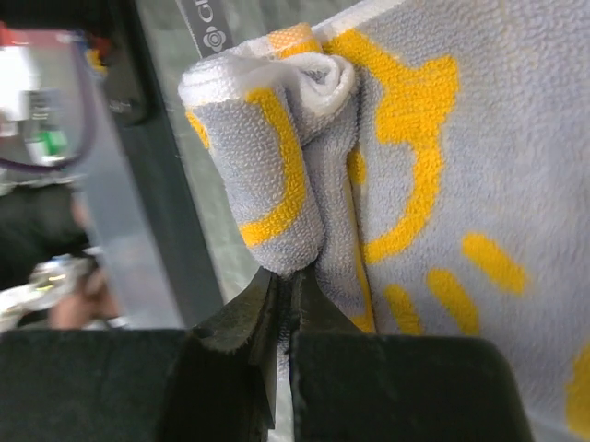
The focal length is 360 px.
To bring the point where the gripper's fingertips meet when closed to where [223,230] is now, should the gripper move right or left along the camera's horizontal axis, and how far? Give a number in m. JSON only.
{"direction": "left", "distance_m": 0.046}

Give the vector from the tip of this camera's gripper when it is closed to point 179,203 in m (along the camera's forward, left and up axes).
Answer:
(0.126, 0.088, 0.031)

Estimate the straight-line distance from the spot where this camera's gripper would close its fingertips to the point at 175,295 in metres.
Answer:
0.247

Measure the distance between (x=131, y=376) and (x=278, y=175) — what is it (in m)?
0.079

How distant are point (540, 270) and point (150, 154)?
0.900 feet

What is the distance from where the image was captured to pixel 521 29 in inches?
2.97

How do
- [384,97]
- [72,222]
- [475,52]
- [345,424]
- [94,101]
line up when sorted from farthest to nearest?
[72,222] > [94,101] > [384,97] > [475,52] > [345,424]

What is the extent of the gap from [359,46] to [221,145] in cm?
4.9

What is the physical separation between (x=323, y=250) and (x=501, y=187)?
5.8 centimetres

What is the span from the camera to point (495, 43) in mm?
80

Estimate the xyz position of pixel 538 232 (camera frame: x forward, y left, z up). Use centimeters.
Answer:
(8.5, -5.6, -0.3)

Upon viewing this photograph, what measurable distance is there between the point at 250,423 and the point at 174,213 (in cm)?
24.4

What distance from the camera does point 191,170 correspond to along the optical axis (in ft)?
0.806

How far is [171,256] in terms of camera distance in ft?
1.072

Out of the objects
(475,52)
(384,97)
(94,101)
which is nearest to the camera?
(475,52)

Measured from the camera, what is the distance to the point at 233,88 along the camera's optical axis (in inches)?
3.68

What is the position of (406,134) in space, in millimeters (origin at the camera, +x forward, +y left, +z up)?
(102, -29, 24)

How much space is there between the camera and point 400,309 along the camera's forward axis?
0.407 ft

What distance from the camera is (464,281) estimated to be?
0.341ft

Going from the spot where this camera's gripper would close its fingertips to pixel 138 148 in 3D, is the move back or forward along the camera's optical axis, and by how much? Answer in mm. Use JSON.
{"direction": "forward", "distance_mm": 153}

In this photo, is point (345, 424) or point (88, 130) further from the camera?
point (88, 130)

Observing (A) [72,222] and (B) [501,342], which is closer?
(B) [501,342]

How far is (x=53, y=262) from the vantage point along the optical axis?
84.4 cm

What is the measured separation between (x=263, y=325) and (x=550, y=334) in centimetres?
7.2

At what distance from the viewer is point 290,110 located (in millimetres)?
107

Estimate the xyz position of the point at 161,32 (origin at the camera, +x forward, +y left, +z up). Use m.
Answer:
(0.216, 0.085, 0.112)

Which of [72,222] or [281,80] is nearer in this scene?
[281,80]
